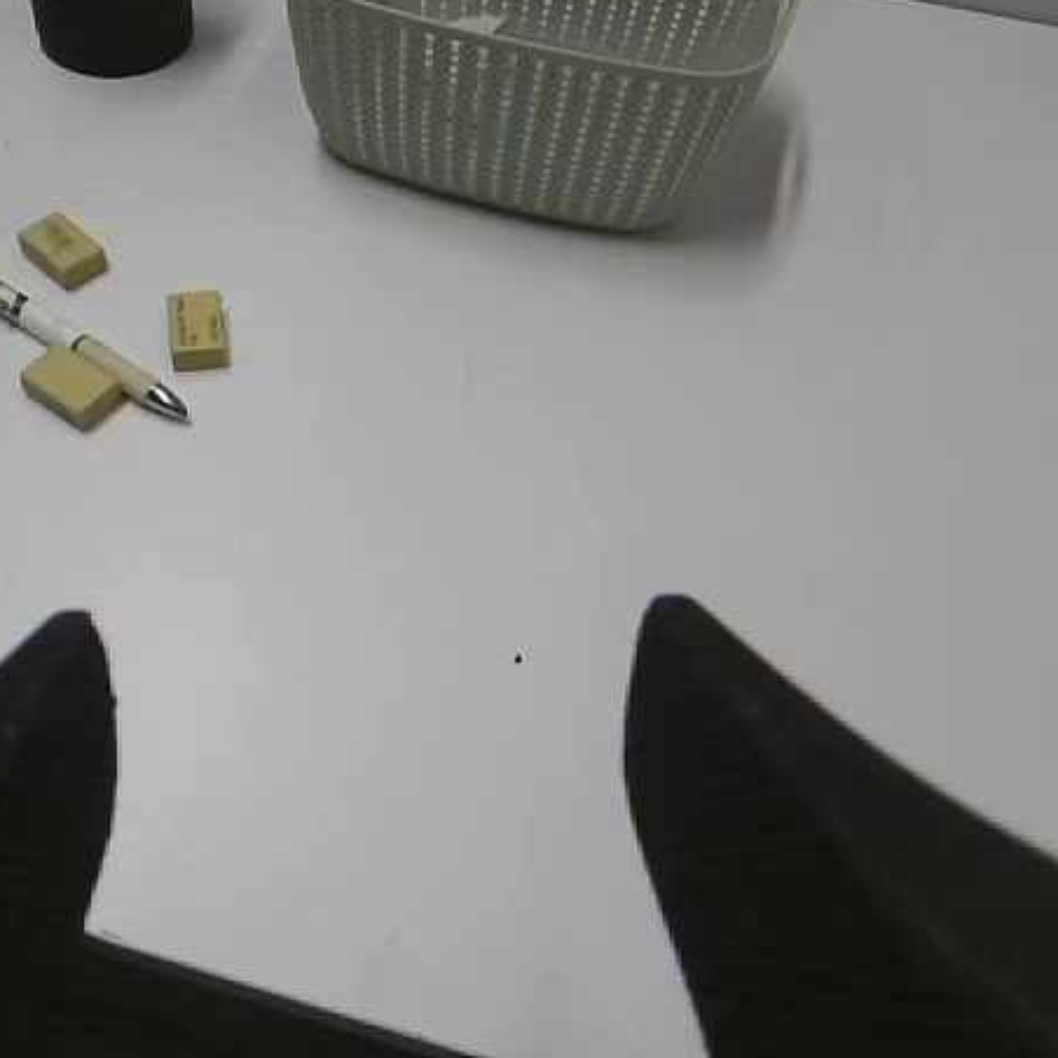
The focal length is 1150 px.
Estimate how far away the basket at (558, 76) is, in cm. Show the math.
Actual size ~ 18.9 cm
Edges: (303, 83), (759, 83)
Apparent size = 759 - 303 = 456 px
Distance from the camera = focal length * actual size / apparent size = 1150 * 18.9 / 456 = 47.7 cm
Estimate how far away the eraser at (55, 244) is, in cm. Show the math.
Actual size ~ 3.3 cm
Edges: (35, 226), (92, 277)
Apparent size = sqrt((92 - 35)**2 + (277 - 226)**2) = 76 px
Distance from the camera = focal length * actual size / apparent size = 1150 * 3.3 / 76 = 49.9 cm
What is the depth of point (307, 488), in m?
0.416
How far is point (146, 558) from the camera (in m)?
0.394
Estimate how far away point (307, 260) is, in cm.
48.9
